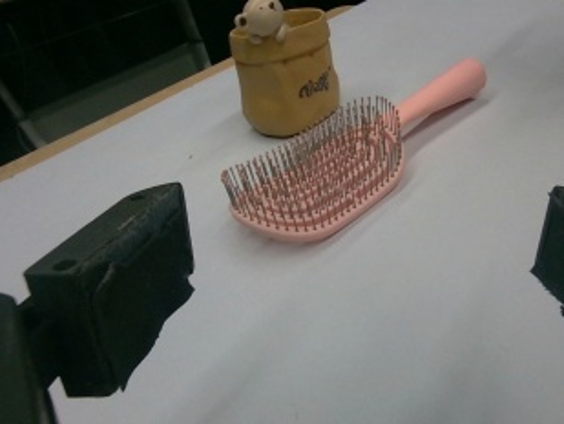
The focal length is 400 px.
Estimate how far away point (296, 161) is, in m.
0.25
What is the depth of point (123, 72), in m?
1.61
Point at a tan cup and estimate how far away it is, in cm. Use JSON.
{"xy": [287, 77], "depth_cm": 29.2}
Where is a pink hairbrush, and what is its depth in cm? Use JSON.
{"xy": [303, 187], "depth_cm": 23.3}
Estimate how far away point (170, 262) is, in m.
0.09
